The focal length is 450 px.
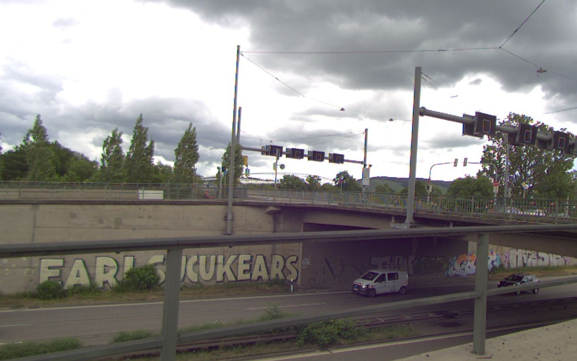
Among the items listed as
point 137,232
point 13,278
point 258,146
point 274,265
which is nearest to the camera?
point 13,278

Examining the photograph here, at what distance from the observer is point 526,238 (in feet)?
66.9

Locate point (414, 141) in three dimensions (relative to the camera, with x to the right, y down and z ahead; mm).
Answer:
(7037, -2093, 24884)

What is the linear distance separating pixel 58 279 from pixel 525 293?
117ft

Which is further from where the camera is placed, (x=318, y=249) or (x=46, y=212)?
(x=318, y=249)

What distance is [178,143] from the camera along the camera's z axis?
45.2 metres

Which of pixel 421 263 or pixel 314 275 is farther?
pixel 421 263

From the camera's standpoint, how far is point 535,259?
2247 inches

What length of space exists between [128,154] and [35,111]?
9913 millimetres

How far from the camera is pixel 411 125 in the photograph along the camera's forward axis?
2496 centimetres

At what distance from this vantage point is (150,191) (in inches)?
1546

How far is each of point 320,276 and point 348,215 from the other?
349 inches

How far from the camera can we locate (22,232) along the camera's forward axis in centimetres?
2929

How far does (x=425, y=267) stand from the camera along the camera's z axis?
45.6 meters

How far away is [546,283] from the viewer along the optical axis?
141 ft

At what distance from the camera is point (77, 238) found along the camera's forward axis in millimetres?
30698

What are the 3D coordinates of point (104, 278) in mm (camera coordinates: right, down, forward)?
(-12577, 6467, 31288)

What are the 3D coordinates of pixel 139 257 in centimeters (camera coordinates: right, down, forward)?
(-1053, 529, 3247)

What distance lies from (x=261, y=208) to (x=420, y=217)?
49.8ft

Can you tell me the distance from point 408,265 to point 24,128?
35124 millimetres

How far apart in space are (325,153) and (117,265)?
3486cm

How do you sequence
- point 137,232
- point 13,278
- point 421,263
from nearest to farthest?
1. point 13,278
2. point 137,232
3. point 421,263
